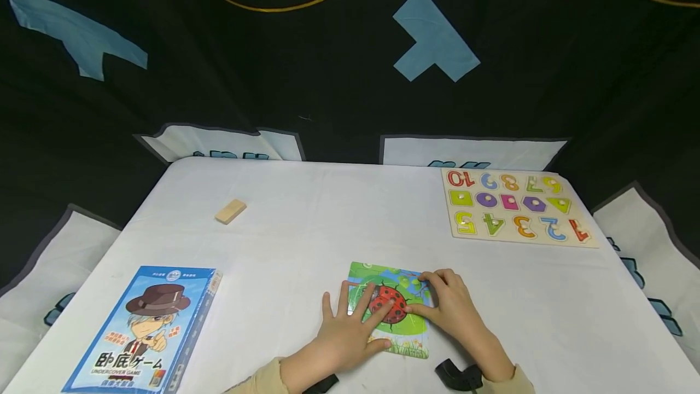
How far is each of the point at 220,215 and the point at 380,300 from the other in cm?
37.1

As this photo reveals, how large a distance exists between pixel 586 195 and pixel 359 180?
20.88 inches

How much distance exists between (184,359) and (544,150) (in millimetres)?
820

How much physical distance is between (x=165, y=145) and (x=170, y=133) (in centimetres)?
3.7

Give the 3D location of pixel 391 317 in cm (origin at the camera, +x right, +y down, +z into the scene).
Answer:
(5.6, 22.6, 44.3)

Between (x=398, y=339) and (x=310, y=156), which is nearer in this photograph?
(x=398, y=339)

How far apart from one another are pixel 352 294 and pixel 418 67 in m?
0.455

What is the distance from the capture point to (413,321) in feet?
1.431

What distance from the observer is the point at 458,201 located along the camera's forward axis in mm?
604

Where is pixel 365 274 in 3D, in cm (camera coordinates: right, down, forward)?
(1.4, 15.9, 48.6)

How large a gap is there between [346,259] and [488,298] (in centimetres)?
25.9

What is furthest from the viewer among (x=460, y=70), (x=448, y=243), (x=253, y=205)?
(x=253, y=205)

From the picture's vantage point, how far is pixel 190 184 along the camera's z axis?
62.3 cm

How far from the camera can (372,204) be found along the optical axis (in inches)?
23.81

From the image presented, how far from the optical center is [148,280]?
1.424ft

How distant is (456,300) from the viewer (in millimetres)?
402

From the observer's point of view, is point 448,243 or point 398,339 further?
point 448,243

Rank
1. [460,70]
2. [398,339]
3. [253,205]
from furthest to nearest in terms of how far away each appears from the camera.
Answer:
[253,205], [460,70], [398,339]

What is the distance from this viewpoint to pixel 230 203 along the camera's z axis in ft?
1.887

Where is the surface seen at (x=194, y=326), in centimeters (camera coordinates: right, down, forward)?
(-24.7, 22.0, 40.3)

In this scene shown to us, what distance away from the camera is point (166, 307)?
410mm

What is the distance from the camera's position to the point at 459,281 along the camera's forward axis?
444 mm
